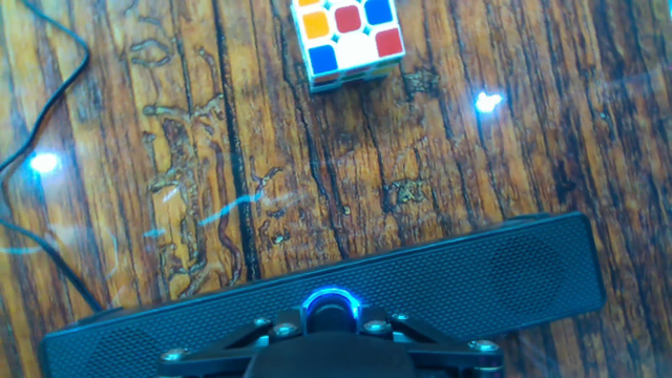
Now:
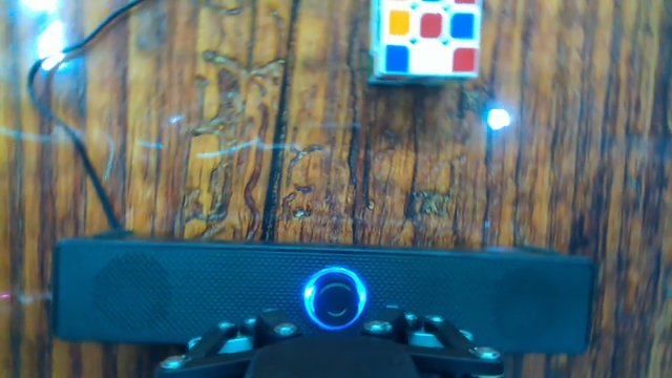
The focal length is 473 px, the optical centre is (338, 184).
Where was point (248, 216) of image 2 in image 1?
[228, 257]
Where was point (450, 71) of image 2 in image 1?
[379, 57]
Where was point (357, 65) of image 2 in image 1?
[296, 79]
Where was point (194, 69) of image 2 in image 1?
[138, 127]
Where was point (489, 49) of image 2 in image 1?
[419, 29]
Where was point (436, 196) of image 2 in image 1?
[408, 184]
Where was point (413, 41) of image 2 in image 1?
[334, 39]
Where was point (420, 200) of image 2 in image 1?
[394, 191]
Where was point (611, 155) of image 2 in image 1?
[570, 95]
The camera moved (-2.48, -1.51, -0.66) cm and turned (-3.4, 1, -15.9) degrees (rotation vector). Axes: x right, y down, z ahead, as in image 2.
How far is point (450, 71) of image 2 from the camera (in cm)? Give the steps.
Match in image 1: (379, 57)
Lens distortion: small
Without the rotation = (379, 57) rotated by (3.4, -1, 15.9) degrees = (409, 42)
Disparity in x = 409 - 450 = -41 px
Pixels from centre = 409 - 338 = 71 px
Depth = (focal length × move right - pixels from centre × move ahead) / disparity = (473 × (-2.48) - 71 × (-0.66)) / (-41) = (-1173.04 - (-46.86)) / (-41) = -1126.18 / (-41) = 27.5 cm
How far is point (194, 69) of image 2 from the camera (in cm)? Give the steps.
Match in image 1: (138, 127)
Lens distortion: small
Without the rotation = (138, 127) rotated by (3.4, -1, 15.9) degrees = (153, 43)
Disparity in x = 153 - 194 = -41 px
Pixels from centre = 153 - 338 = -185 px
Depth = (focal length × move right - pixels from centre × move ahead) / disparity = (473 × (-2.48) - (-185) × (-0.66)) / (-41) = (-1173.04 - 122.1) / (-41) = -1295.14 / (-41) = 31.6 cm
